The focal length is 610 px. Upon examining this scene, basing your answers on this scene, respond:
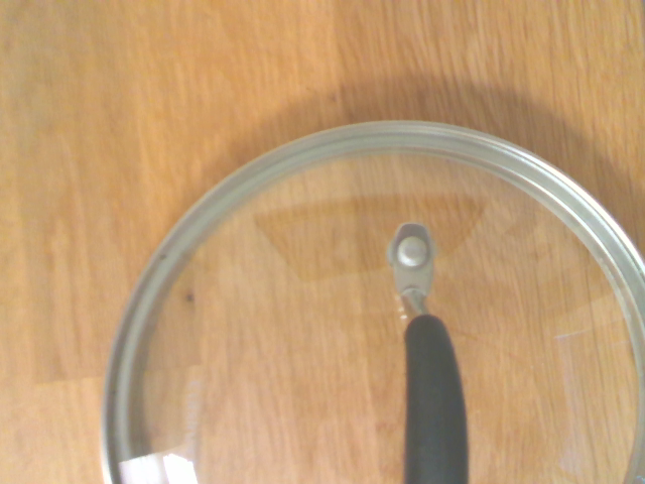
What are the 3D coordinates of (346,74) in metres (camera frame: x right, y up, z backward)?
(0.008, 0.057, -0.214)

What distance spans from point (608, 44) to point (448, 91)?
0.060 metres

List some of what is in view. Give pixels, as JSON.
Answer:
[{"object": "dark arched handle", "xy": [435, 404]}, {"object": "lid", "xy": [253, 404]}]

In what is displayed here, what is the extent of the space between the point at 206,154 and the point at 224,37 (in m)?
0.041

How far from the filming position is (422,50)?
217mm

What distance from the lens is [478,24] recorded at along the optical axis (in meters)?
0.219

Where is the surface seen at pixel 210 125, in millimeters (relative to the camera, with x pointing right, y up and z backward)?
(-40, 39, -213)

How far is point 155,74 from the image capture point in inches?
8.25

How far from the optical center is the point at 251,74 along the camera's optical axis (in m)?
0.210

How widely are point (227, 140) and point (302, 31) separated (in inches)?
1.84

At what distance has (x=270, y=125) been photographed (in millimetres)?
214

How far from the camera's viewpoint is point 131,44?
0.696 feet

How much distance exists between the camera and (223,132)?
0.699 feet

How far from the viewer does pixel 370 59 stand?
0.707 ft

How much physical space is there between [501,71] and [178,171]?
0.391ft
